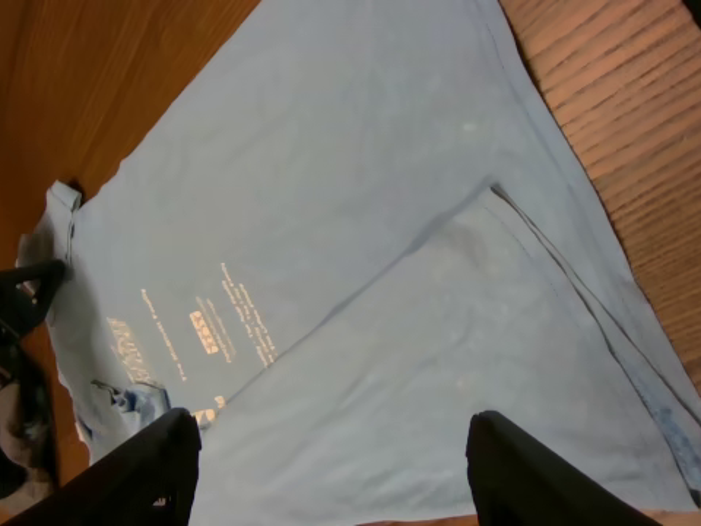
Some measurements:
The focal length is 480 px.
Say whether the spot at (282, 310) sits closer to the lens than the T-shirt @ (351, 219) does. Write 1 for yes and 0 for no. 0
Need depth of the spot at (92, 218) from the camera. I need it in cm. Approximately 47.4 cm.
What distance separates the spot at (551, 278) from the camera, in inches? Maybe 9.7 in.
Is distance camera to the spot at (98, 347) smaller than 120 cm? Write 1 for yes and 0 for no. 1
